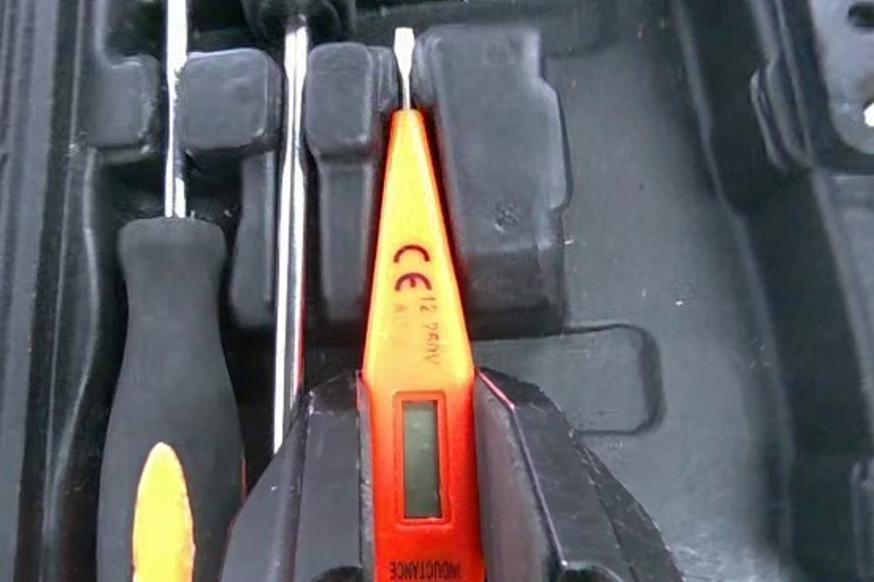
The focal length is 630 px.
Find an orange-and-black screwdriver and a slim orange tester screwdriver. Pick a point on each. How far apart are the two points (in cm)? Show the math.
Orange-and-black screwdriver: pixel (168, 517), depth ≈ 9.2 cm
Slim orange tester screwdriver: pixel (419, 317), depth ≈ 9.4 cm
Gap across the image ≈ 4.8 cm
Depth gap = 9.4 − 9.2 = 0.2 cm
Total distance = √(gap across the image² + depth gap²) = √(4.8² + 0.2²) = 4.8 cm
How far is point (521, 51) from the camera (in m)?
0.102
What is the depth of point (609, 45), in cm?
11.6
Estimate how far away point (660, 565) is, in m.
0.062
